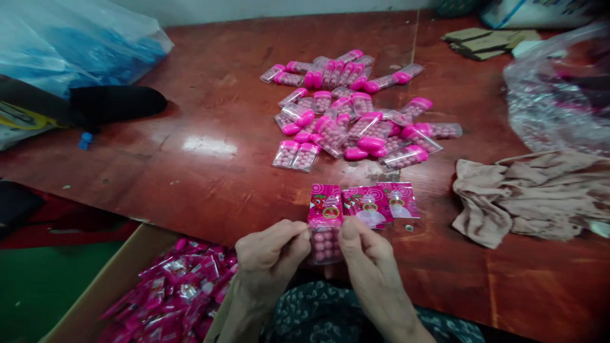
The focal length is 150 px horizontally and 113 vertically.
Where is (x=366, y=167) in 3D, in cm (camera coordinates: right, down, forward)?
(10.1, -0.7, 26.1)

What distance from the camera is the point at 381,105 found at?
12.28 inches

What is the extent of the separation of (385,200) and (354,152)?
11.5 cm

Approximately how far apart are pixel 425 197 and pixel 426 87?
30.9 cm

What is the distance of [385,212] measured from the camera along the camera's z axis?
214mm

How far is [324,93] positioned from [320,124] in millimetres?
137

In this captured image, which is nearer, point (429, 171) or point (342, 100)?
point (429, 171)

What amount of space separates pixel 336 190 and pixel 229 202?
19.5 centimetres

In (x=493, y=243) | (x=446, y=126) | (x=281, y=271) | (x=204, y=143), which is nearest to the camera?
(x=281, y=271)

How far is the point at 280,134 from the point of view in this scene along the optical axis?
1.019 feet

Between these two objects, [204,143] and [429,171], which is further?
[204,143]

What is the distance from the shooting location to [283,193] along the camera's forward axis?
0.26 meters

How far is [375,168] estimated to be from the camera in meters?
0.26

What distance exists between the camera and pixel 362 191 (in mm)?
228

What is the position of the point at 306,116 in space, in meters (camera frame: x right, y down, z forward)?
(-0.004, -0.138, 0.286)

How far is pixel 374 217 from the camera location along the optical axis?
0.21 m

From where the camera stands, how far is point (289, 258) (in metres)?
0.14

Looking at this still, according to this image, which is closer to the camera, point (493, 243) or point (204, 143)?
point (493, 243)

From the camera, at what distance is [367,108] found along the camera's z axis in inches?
10.81

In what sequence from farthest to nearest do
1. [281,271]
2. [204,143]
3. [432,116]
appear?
[204,143] > [432,116] > [281,271]

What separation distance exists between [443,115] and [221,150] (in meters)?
0.45

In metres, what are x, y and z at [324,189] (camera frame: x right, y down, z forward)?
(0.018, 0.028, 0.164)

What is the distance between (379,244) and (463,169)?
0.22 m
